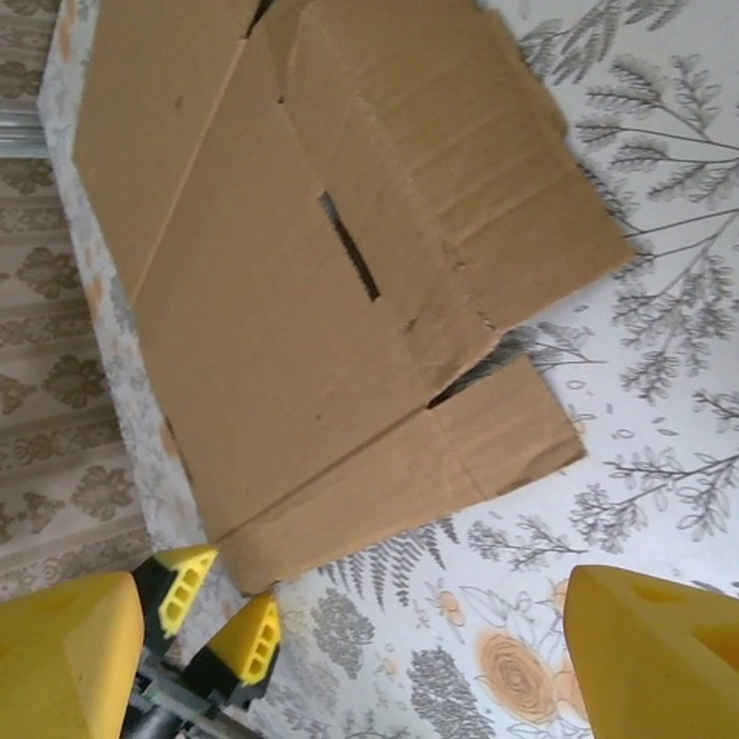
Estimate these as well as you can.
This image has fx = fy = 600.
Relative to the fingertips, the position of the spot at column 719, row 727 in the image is lower.
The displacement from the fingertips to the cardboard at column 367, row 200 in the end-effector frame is 0.009 m right, 0.030 m up and 0.181 m forward.
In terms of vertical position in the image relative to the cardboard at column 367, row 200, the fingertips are further down.
